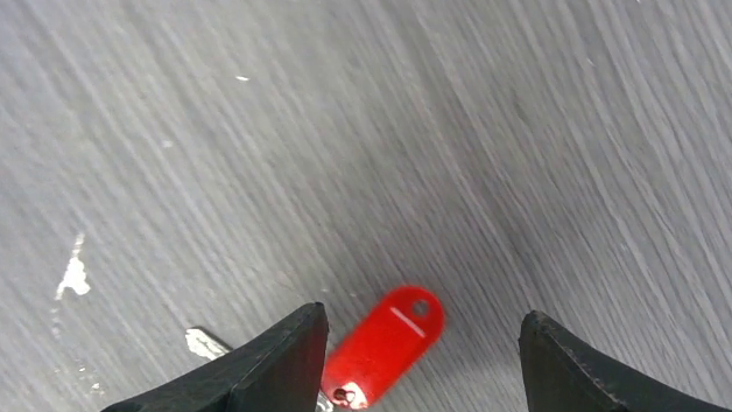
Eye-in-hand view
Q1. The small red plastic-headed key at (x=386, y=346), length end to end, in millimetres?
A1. 49 millimetres.

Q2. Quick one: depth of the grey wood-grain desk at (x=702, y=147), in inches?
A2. 6.2 inches.

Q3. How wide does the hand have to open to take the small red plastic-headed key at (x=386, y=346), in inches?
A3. 0.9 inches.

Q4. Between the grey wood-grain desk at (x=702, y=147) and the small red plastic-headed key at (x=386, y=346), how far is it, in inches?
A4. 4.6 inches.

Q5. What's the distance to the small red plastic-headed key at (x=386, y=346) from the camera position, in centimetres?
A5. 16.3 centimetres.

